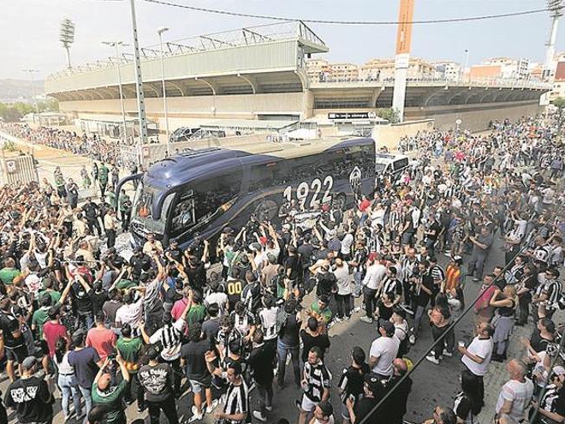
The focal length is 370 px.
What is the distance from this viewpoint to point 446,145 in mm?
31927

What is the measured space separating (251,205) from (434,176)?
993cm

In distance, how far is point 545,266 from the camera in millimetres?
7458

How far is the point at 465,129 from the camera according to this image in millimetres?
51922

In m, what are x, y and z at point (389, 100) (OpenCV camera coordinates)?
(11.82, -12.45, 42.54)

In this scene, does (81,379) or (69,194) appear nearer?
(81,379)

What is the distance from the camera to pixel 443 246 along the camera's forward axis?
38.0 ft

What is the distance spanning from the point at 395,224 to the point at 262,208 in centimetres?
413

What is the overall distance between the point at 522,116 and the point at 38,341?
280 ft

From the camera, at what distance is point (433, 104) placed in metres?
47.0

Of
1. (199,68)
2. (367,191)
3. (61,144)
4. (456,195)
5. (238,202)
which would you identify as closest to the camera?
(238,202)

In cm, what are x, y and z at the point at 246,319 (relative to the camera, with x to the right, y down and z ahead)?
(-53, 153, 528)

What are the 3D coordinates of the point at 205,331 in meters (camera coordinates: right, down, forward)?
(-1.07, 1.66, 5.10)

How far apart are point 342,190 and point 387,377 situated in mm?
10990

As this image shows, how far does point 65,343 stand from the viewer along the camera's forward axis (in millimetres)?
4655

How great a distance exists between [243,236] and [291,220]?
1.78 metres

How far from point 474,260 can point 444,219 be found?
155cm

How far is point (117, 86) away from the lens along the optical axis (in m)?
58.4

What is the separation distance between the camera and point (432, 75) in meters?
42.6

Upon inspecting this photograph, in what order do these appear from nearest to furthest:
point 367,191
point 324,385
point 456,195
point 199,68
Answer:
point 324,385, point 456,195, point 367,191, point 199,68

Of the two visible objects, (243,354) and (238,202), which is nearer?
(243,354)

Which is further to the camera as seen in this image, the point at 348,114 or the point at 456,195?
the point at 348,114

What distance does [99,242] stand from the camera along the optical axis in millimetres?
12057
